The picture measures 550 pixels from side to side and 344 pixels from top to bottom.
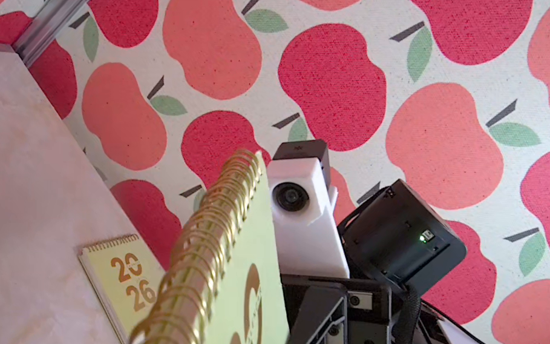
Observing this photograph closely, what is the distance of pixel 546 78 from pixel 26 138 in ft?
2.407

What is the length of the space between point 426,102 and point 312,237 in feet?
1.688

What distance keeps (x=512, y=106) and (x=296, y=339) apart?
0.598 metres

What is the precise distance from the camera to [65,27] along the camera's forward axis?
2.284 ft

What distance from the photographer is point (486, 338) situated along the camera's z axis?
750mm

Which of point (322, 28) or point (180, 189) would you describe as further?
point (180, 189)

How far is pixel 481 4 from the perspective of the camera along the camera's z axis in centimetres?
65.7

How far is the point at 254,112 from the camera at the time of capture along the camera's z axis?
27.61 inches

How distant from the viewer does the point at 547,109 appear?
67.7cm

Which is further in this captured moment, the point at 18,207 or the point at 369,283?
the point at 18,207

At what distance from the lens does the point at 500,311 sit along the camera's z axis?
74.0 cm

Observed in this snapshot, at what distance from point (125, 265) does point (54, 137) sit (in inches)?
8.86

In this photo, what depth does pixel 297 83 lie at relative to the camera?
68.9cm

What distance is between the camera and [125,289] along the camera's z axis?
0.534 metres

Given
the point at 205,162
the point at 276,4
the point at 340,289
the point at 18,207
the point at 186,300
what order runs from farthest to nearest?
1. the point at 205,162
2. the point at 276,4
3. the point at 18,207
4. the point at 340,289
5. the point at 186,300

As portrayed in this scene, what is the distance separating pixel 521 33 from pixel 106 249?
0.639 metres

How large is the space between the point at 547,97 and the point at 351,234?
0.508 metres

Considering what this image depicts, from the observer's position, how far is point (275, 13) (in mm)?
674

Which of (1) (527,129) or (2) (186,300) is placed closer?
(2) (186,300)

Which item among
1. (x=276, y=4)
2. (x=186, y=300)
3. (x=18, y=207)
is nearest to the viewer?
(x=186, y=300)

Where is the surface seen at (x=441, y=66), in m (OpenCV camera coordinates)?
(0.230, -0.135, 0.675)

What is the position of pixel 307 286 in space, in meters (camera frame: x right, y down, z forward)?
(0.016, 0.059, 0.225)

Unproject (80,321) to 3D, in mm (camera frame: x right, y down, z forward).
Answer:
(-234, 169, 437)
